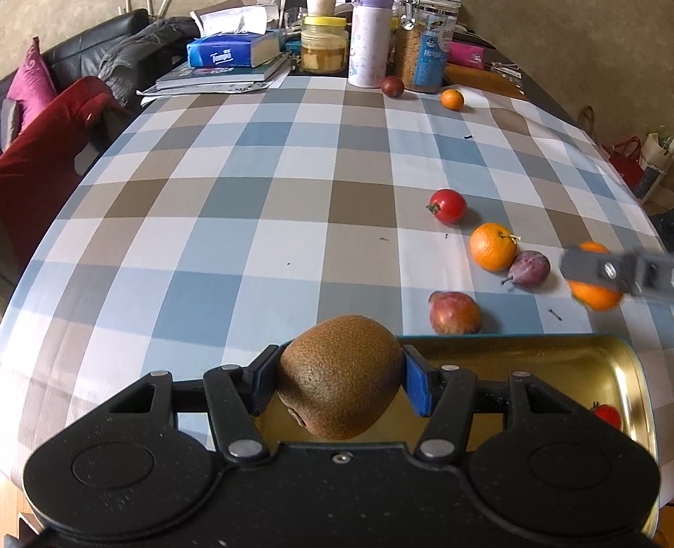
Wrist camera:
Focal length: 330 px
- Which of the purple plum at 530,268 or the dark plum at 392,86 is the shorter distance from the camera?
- The purple plum
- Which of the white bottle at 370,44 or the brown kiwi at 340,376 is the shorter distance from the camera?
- The brown kiwi
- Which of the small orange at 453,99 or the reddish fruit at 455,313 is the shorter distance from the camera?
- The reddish fruit
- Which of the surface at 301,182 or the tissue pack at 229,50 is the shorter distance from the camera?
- The surface at 301,182
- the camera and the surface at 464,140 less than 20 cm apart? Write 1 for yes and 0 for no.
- 0
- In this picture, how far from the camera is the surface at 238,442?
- 2.4 in
